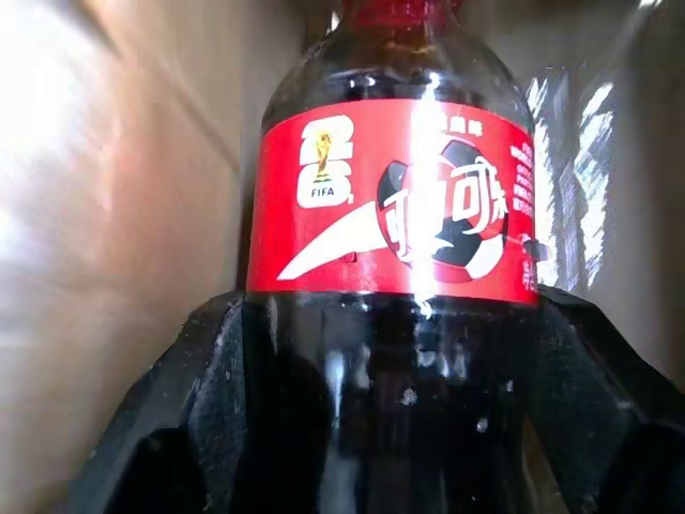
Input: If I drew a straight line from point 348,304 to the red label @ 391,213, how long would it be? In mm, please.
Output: 16 mm.
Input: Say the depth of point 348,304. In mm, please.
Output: 67 mm.
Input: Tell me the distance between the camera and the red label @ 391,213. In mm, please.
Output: 68 mm.
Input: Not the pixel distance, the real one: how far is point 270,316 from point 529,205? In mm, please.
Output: 53 mm.
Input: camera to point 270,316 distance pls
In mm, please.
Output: 75 mm.
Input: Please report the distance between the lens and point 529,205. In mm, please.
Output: 81 mm.
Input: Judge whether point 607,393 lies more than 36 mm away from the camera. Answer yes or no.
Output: Yes.
